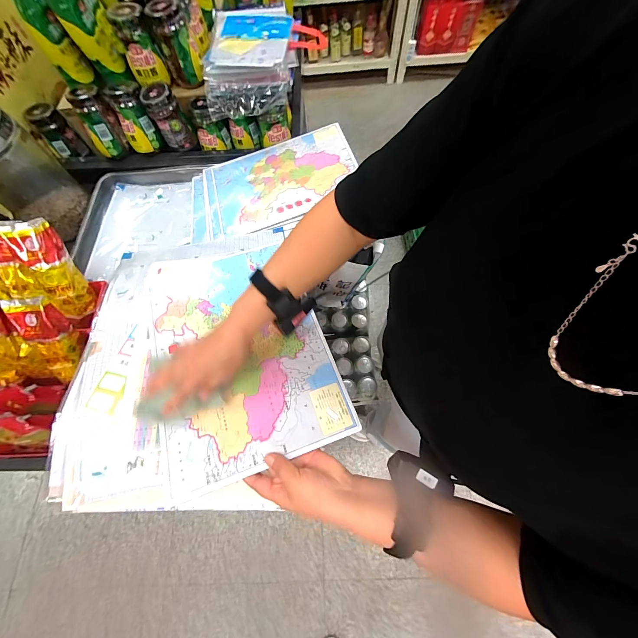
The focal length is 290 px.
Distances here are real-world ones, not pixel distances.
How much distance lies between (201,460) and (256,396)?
0.342 feet

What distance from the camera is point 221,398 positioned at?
16.05 inches

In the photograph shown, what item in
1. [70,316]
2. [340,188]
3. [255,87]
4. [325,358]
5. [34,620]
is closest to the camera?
[340,188]

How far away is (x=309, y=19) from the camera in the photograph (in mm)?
1682

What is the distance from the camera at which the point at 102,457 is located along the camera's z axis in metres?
0.391

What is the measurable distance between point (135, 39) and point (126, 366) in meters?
0.750

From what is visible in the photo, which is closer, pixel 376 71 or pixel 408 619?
pixel 408 619

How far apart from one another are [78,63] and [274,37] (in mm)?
477

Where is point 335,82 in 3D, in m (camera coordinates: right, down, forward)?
(0.111, -1.615, 1.953)

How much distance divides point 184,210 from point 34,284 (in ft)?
1.316

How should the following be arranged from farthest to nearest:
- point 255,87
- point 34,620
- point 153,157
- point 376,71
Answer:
point 376,71
point 34,620
point 153,157
point 255,87

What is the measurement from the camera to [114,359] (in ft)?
1.459

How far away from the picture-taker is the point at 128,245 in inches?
28.61

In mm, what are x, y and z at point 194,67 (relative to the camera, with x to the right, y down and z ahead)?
(-314, -633, 721)

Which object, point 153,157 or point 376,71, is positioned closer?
point 153,157

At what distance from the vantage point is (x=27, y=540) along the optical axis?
3.421 ft

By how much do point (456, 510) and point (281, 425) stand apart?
22.8 cm

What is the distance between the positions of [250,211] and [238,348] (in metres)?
0.445

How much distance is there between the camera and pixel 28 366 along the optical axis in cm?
49.3

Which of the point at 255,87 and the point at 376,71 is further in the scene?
the point at 376,71

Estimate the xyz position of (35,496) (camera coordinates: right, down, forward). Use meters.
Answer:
(-1.088, 0.681, 1.100)

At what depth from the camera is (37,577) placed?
1.010 metres

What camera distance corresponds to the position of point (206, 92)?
2.281ft
